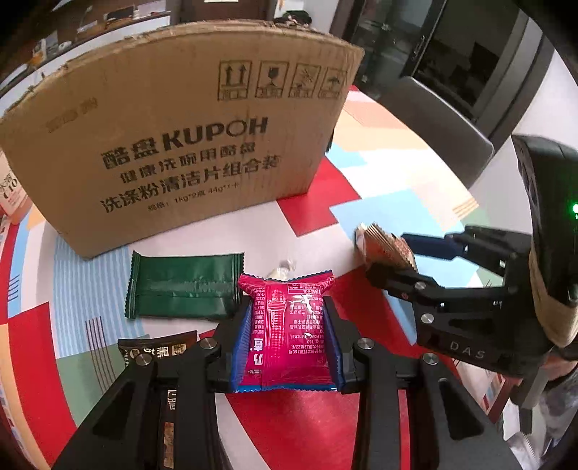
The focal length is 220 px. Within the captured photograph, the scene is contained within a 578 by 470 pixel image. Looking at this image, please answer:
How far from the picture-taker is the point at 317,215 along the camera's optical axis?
0.701 ft

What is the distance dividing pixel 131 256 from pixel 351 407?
214 mm

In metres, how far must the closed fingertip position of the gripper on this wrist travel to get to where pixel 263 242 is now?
0.071

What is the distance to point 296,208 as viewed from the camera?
0.213 m

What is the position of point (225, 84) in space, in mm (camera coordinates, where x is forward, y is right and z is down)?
(90, -31, -84)

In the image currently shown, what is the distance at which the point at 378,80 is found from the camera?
121.1 centimetres

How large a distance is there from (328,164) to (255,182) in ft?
0.422

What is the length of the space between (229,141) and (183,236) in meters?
0.092

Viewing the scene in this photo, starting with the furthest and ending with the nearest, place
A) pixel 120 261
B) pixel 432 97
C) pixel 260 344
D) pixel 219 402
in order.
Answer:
1. pixel 432 97
2. pixel 120 261
3. pixel 219 402
4. pixel 260 344

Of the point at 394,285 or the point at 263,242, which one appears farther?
the point at 263,242

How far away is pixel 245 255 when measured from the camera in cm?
17.8

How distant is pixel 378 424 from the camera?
4.0 cm

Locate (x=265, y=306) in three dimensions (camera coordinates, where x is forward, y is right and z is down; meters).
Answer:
(0.109, -0.011, 0.030)

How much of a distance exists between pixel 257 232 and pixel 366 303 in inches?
4.41

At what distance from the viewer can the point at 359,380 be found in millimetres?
62

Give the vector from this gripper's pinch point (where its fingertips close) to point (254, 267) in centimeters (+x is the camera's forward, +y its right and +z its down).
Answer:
(4.4, -2.6, -1.8)

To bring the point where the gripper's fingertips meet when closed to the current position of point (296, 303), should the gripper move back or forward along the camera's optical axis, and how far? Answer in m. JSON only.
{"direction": "back", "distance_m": 0.019}

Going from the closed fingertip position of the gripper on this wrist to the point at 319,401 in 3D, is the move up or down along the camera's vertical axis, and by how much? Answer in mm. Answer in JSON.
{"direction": "down", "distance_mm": 76}

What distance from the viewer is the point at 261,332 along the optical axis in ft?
0.329

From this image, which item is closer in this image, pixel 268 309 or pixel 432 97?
pixel 268 309

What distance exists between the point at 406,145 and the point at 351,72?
0.323 meters

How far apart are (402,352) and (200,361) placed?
0.168 meters

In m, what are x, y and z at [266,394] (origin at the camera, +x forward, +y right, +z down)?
(0.127, -0.014, 0.102)

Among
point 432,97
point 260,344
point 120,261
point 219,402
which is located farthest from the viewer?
point 432,97

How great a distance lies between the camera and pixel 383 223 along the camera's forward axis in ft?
0.748

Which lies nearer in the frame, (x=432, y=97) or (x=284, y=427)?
(x=284, y=427)

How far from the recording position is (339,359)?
71 millimetres
